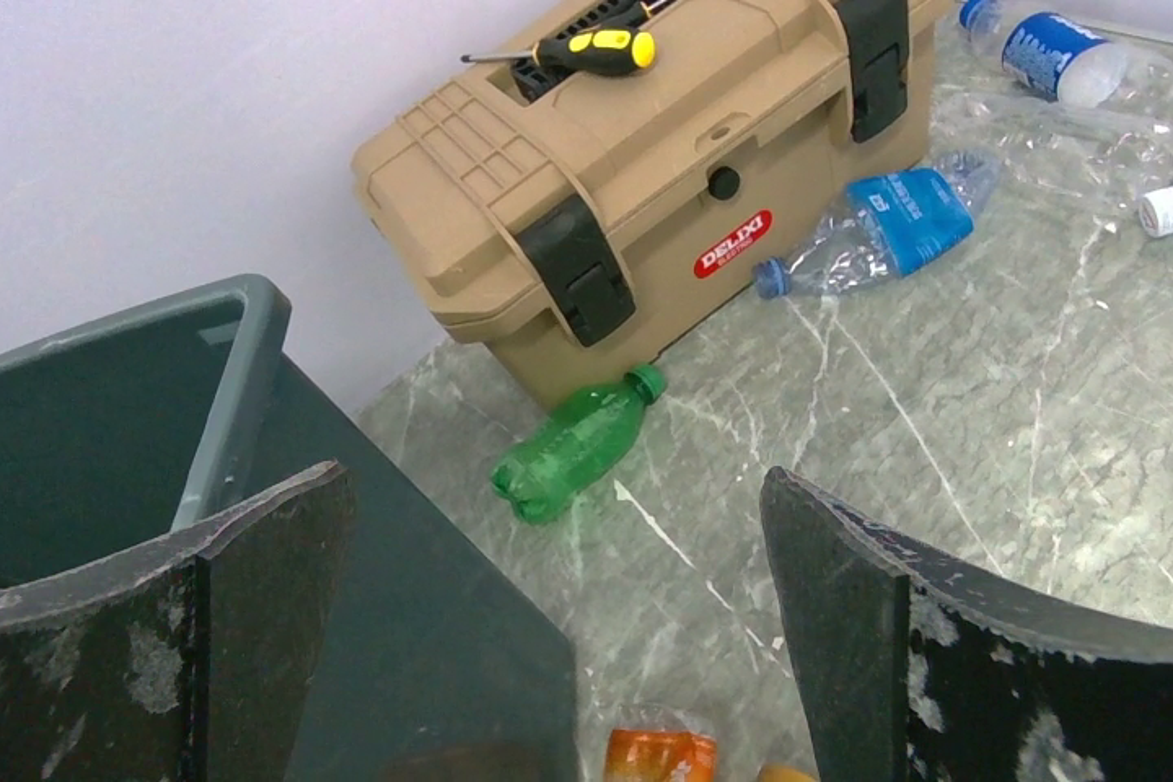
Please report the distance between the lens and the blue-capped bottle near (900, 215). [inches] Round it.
Estimated at 22 in.
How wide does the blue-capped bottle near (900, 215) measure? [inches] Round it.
Something like 3 in.
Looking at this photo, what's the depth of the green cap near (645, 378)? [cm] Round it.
I'd estimate 57 cm.
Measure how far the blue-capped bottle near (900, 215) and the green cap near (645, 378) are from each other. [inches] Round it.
~9 in
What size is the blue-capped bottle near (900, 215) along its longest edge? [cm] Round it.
Approximately 18 cm.
